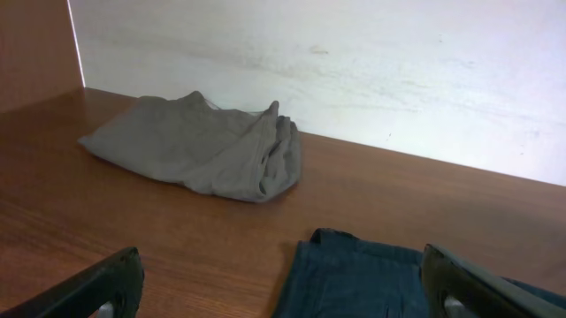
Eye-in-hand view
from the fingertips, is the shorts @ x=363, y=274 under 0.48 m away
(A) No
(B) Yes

(B) Yes

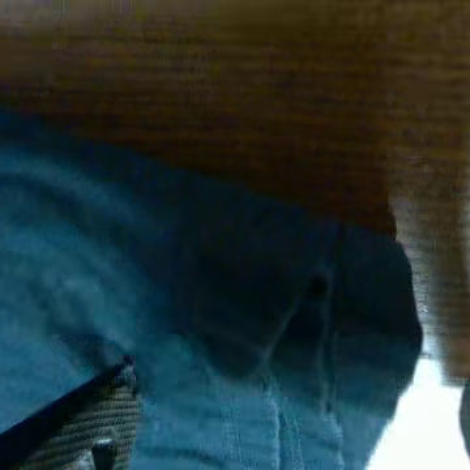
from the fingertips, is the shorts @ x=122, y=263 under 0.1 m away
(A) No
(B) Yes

(B) Yes

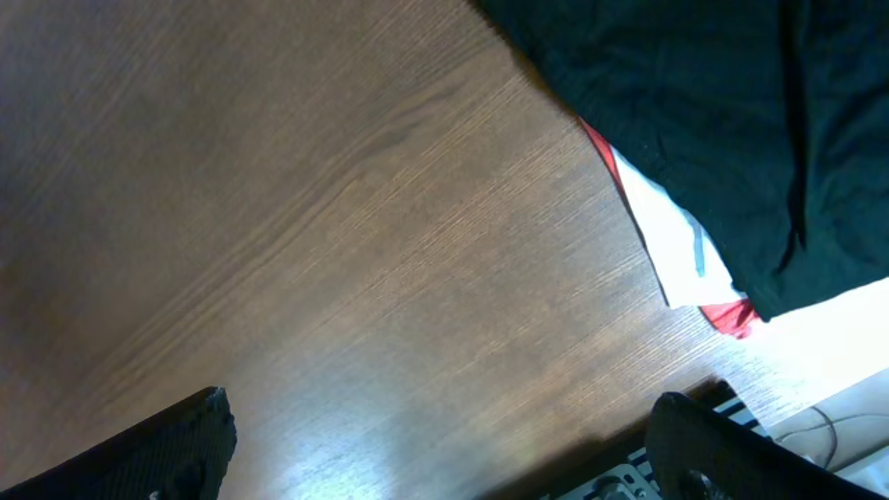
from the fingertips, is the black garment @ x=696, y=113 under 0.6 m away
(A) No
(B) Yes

(B) Yes

